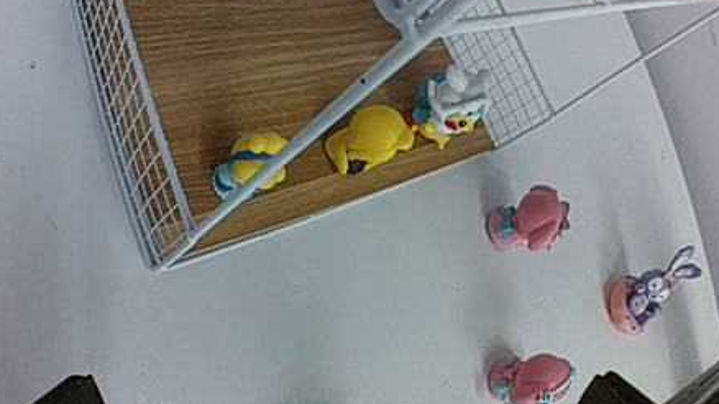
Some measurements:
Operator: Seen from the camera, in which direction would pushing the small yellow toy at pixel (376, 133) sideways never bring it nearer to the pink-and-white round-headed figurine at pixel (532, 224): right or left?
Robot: left
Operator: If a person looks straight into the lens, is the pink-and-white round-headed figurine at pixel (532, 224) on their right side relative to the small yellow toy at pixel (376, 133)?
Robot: no
